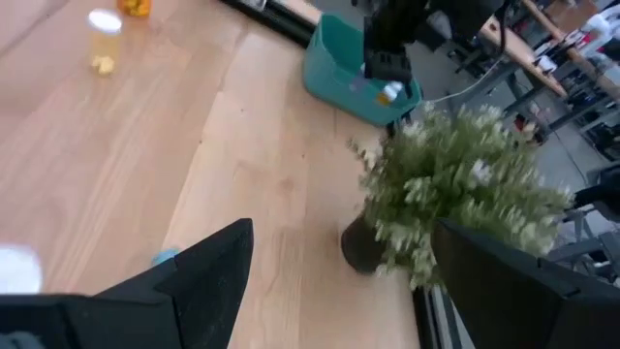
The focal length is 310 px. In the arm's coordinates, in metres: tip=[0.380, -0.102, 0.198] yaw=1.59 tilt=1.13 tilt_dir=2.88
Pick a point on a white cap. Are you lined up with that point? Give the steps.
White cap: pixel (104, 19)
Going straight down, the gripper lands at: (194, 344)
Error right in the picture ~ -0.162 m
Error up in the picture ~ 0.248 m
Picture right, in the arm's axes = (cos(yaw), sin(yaw)) = (cos(1.59), sin(1.59)) = (-0.019, 1.000)
Picture up, in the arm's axes = (-sin(yaw), cos(yaw)) = (-1.000, -0.019)
Move = error right * picture right + error up * picture up = -0.162 * (-0.019, 1.000) + 0.248 * (-1.000, -0.019) = (-0.245, -0.167) m
Goal = tip + move = (0.380, -0.102) + (-0.245, -0.167) = (0.135, -0.269) m
Distance to move = sqrt((-0.245)**2 + (-0.167)**2) = 0.297 m
Lined up (within 0.02 m)? 0.297 >= 0.02, so no
